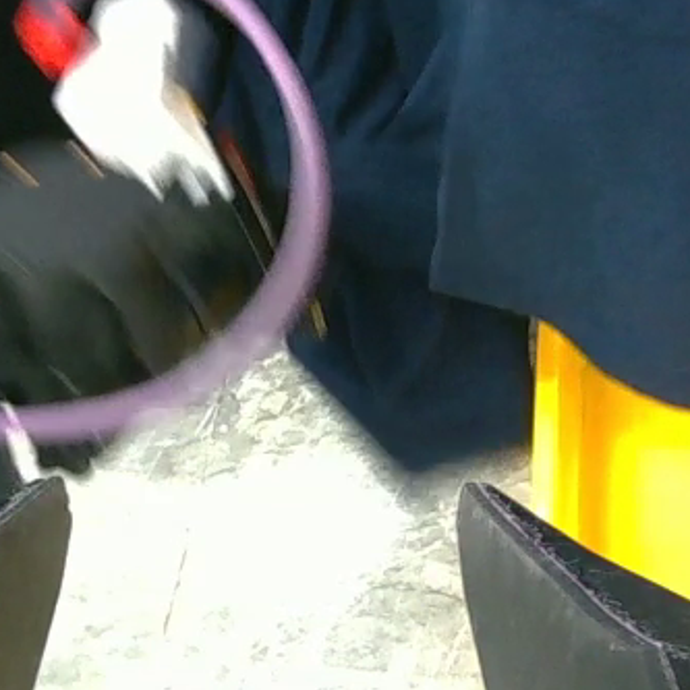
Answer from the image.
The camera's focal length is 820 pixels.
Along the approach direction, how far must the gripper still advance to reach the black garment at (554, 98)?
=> 16.9 centimeters
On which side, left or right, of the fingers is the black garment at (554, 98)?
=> right
